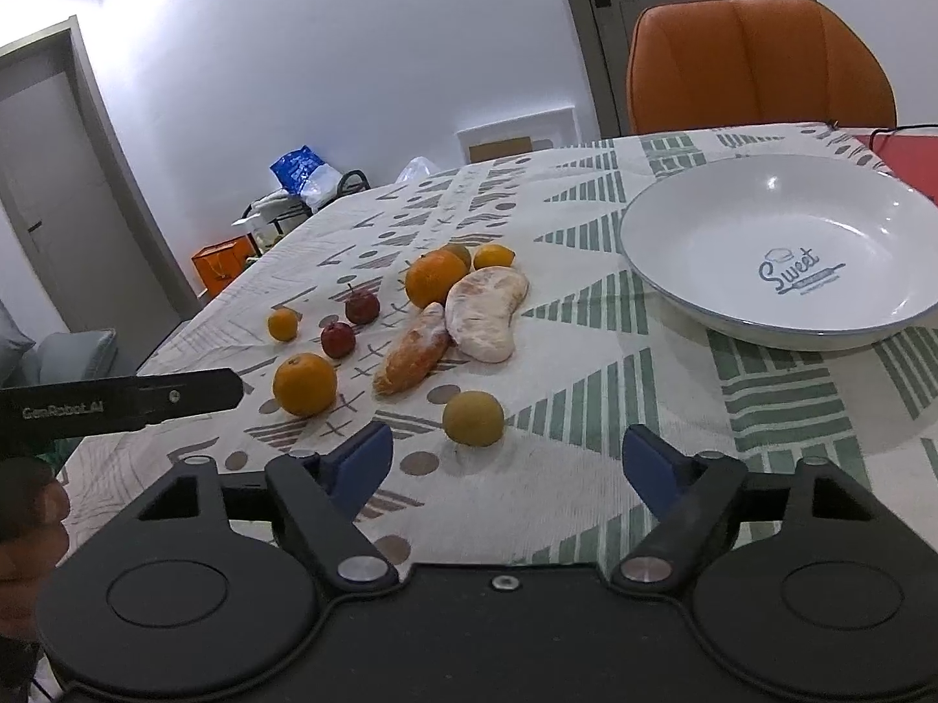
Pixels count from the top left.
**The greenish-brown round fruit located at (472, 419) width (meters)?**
About 0.028 m

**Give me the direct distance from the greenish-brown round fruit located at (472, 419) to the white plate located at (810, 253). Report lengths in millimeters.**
About 227 mm

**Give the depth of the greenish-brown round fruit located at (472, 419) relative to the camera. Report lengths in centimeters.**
About 21.2 cm

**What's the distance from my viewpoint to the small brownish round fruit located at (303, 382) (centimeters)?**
About 26.1 cm

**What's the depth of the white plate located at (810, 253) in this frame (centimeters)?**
About 25.8 cm

